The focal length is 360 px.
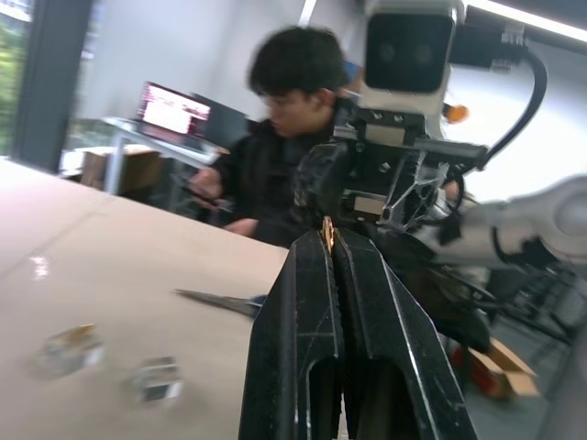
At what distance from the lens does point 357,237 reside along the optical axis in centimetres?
8.4

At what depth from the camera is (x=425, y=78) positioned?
17.2cm

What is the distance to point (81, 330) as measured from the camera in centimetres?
28.9

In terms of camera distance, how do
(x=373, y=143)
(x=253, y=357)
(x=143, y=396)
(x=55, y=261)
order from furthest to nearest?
(x=55, y=261) > (x=143, y=396) > (x=373, y=143) > (x=253, y=357)

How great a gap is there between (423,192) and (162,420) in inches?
9.73

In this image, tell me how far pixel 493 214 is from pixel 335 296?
306 millimetres

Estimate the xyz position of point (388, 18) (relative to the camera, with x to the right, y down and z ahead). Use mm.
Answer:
(42, -92, 163)

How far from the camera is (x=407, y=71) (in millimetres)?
173

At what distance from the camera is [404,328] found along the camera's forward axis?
6.1cm

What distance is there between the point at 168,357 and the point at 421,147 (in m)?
0.27

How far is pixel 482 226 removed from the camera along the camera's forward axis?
323 mm

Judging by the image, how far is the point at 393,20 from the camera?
0.16 m

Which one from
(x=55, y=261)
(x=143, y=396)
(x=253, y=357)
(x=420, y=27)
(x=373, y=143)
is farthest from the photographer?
(x=55, y=261)

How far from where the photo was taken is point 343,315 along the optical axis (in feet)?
0.21

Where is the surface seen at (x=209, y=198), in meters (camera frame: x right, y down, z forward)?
(-0.224, -0.059, 0.937)

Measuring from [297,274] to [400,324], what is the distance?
2.1cm

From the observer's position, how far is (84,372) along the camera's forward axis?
281mm

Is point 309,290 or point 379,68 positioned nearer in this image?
point 309,290

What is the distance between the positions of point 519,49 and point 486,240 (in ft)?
0.60

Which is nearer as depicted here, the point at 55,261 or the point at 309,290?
the point at 309,290

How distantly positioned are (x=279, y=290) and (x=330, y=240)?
21mm

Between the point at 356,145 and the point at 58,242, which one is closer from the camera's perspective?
the point at 356,145

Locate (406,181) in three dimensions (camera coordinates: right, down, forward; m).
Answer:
(0.054, -0.020, 0.177)
